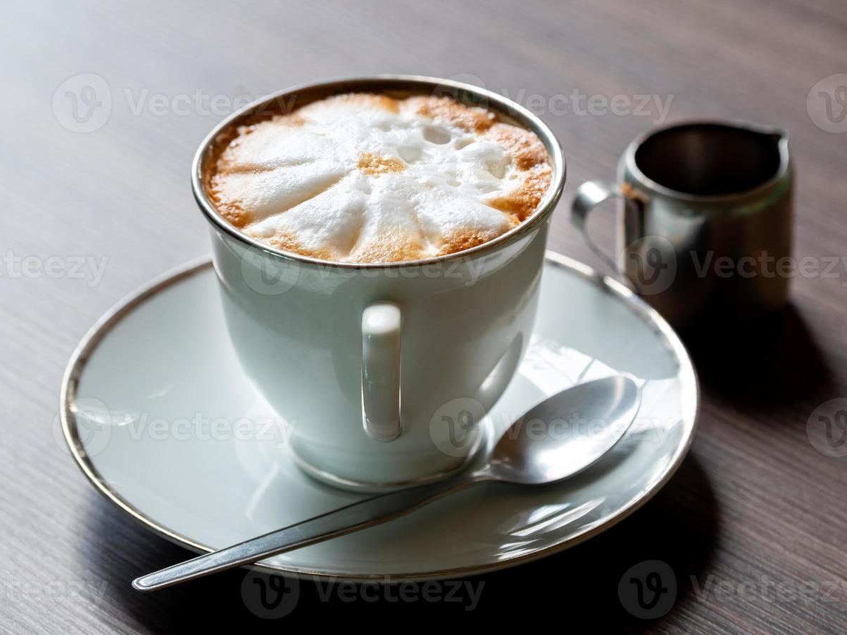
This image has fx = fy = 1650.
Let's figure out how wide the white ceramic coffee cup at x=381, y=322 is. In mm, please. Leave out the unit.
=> 95
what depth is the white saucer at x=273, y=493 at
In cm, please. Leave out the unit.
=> 39.5
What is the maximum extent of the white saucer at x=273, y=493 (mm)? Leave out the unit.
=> 153
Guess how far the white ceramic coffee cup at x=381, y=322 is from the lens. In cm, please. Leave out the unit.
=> 35.4
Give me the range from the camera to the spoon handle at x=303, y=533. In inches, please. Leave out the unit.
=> 14.5
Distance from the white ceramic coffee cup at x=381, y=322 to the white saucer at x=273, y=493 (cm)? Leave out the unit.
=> 6.5
